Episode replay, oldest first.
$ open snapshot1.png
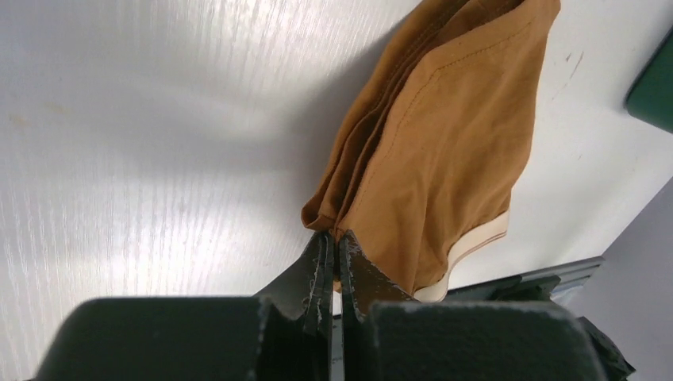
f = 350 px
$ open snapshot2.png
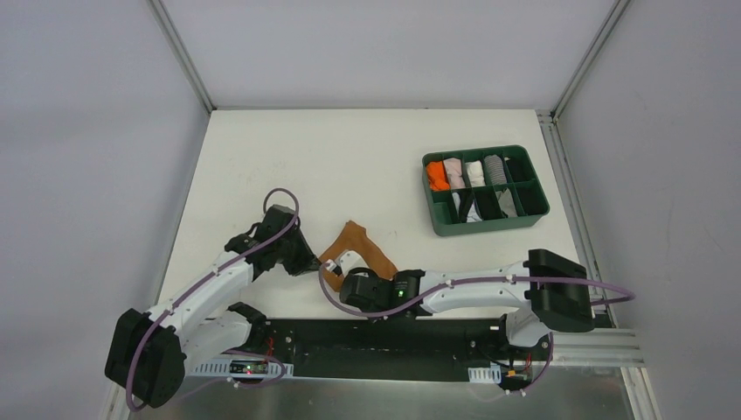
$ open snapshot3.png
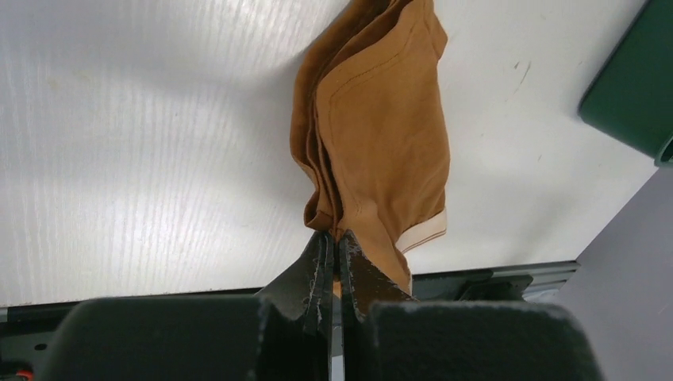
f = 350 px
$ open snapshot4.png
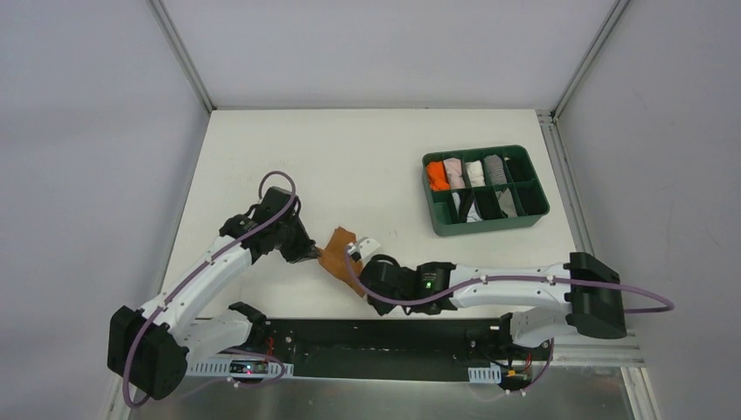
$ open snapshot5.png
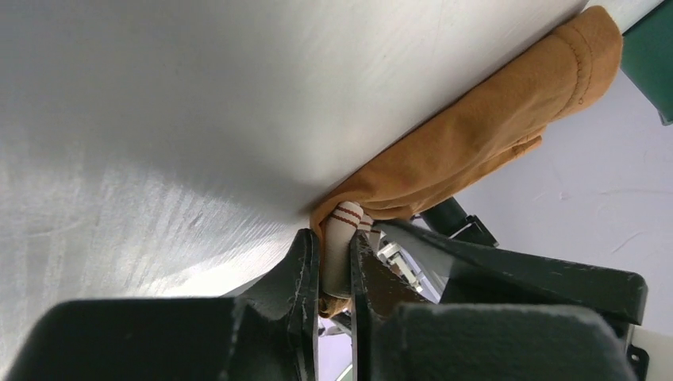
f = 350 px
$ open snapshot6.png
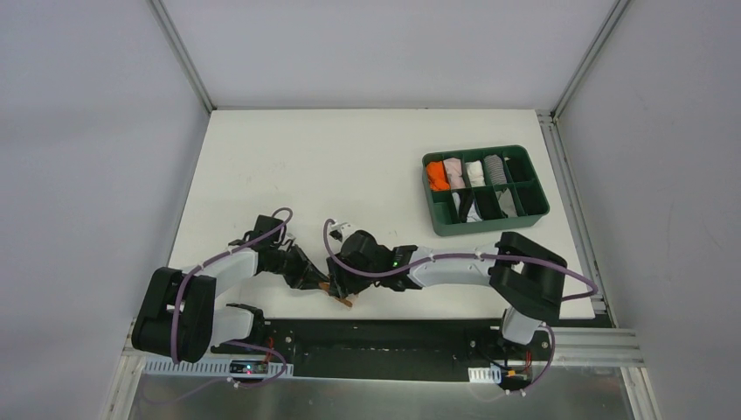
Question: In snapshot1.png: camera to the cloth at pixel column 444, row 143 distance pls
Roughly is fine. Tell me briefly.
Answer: About 21 centimeters.

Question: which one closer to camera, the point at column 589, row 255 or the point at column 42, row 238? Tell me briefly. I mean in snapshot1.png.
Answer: The closer one is the point at column 42, row 238.

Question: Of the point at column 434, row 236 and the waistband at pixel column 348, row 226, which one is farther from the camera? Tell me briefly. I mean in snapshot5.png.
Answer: My answer is the point at column 434, row 236.

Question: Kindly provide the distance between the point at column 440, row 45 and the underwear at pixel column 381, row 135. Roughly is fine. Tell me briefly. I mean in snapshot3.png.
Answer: Somewhere around 7 centimeters.

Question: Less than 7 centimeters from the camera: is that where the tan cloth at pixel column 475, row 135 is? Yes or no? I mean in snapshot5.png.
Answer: no

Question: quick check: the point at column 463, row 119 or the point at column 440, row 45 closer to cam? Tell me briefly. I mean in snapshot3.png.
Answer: The point at column 440, row 45 is nearer.

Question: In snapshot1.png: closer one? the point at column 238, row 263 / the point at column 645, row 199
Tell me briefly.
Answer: The nearer one is the point at column 238, row 263.

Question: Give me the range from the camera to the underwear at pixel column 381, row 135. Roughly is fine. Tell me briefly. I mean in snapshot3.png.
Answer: The underwear at pixel column 381, row 135 sits about 24 centimeters away.

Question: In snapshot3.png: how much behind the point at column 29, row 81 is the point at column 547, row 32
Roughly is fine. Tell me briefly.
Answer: Approximately 12 centimeters.

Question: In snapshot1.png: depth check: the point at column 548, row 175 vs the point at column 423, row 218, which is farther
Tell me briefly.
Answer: I think the point at column 548, row 175.

